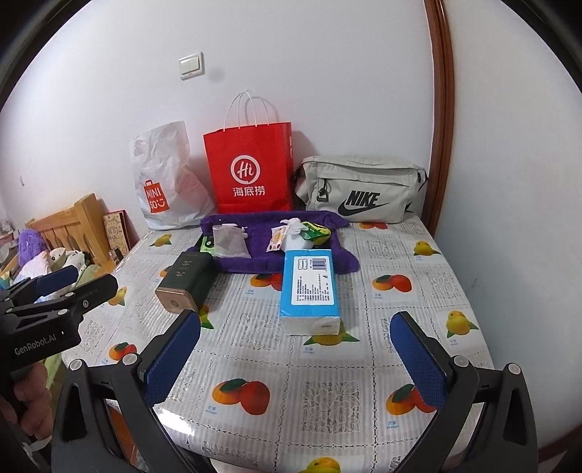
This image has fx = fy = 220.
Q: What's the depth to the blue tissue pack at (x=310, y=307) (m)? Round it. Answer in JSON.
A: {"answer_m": 0.32}
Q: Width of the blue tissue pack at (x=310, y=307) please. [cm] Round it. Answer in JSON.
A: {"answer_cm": 9}
